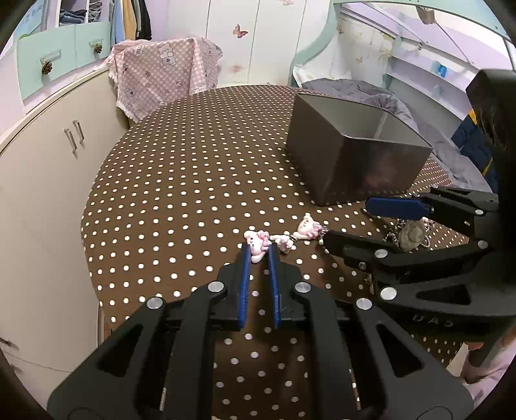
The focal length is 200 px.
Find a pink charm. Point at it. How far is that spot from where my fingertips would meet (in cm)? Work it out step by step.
Where the fingertips would meet: pixel (258, 252), depth ≈ 13.1 cm
Pink charm: pixel (258, 241), depth ≈ 13.0 cm
Ahead = object depth - fingertip depth = 13.0 - 13.1 = -0.1 cm
Right of the fingertips ≈ 0.0 cm
Down from the fingertips ≈ -0.7 cm
Total distance = √(ahead² + right² + down²) = √((-0.1)² + 0.0² + (-0.7)²) = 0.7 cm
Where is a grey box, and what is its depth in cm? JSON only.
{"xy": [350, 151], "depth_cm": 12.5}
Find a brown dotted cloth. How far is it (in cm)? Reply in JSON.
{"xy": [203, 172], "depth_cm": 17.9}
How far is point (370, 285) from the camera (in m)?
0.116
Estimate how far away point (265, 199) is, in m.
0.163
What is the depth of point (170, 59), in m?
0.728
